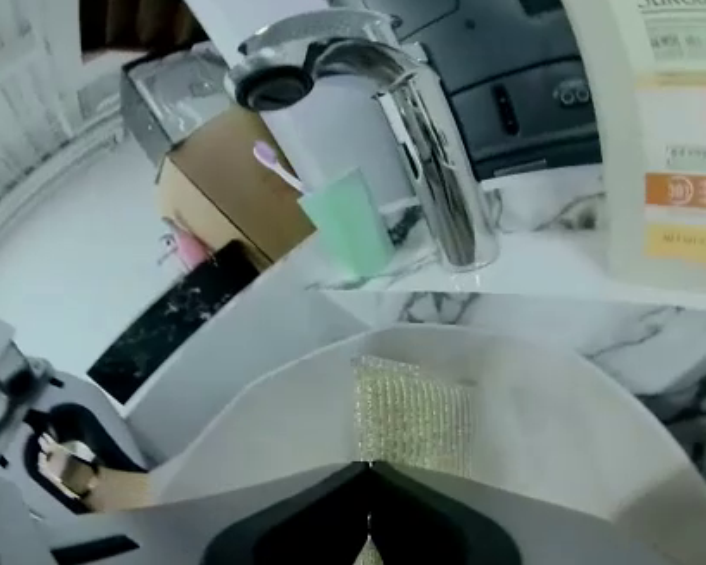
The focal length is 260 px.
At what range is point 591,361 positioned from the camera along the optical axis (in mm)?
118

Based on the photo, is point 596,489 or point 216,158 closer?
point 596,489

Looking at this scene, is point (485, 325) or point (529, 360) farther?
point (485, 325)

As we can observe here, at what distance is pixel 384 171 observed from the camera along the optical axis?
783 millimetres

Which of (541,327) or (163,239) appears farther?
(163,239)

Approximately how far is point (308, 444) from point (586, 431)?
0.658 ft

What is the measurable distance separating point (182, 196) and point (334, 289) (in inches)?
25.80

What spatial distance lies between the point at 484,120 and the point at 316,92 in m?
0.444

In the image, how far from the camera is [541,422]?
0.420 feet

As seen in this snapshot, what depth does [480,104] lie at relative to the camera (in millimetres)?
408

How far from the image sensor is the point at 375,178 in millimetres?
764

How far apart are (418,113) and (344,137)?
0.630 m

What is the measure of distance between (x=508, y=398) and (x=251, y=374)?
0.261m

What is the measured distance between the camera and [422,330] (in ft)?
0.616

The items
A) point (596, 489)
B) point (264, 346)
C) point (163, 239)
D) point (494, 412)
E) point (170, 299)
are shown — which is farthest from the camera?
point (163, 239)

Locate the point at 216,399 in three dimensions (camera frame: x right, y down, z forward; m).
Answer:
(-0.149, 0.120, 0.247)

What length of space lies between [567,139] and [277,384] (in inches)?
21.89

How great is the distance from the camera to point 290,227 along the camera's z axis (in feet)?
2.449

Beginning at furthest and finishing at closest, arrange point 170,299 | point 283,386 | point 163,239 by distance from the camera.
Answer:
point 163,239 > point 170,299 > point 283,386

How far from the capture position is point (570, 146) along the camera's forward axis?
0.349 m

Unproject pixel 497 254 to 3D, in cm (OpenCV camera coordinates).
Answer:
(10.7, -2.4, 18.0)

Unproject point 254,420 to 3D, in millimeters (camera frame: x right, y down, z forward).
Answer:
(-77, 102, 176)

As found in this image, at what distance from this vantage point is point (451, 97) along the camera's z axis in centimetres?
43.3
